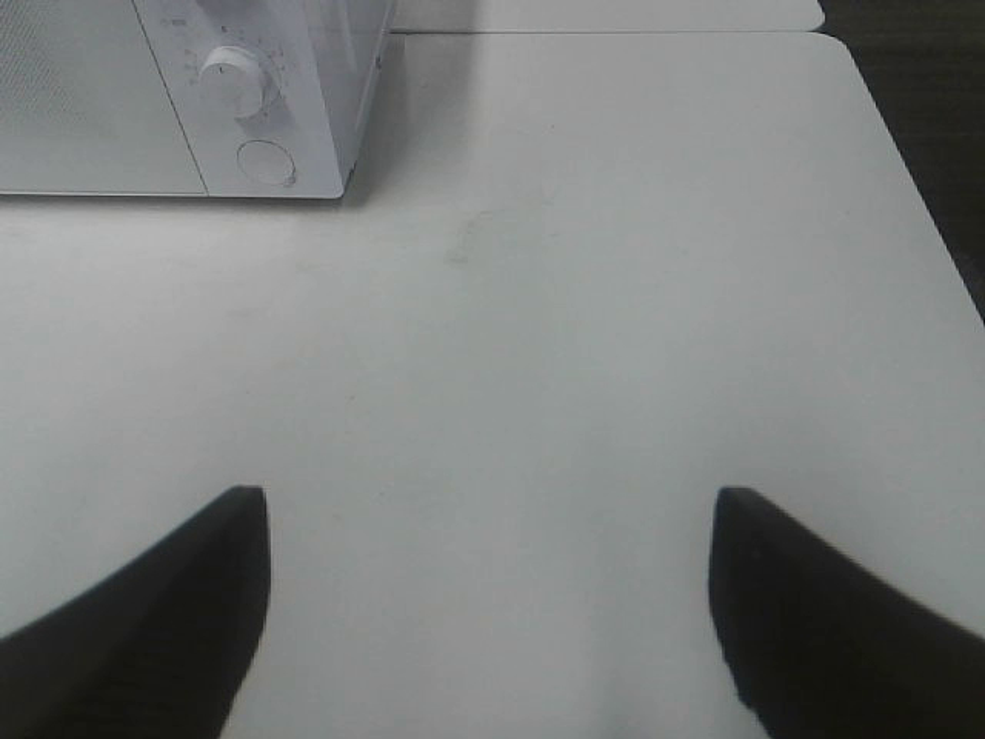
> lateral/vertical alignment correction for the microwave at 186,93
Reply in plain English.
17.5 cm left and 4.5 cm up to line up with the microwave at 186,93.
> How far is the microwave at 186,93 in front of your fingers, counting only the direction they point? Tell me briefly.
39.0 cm more.
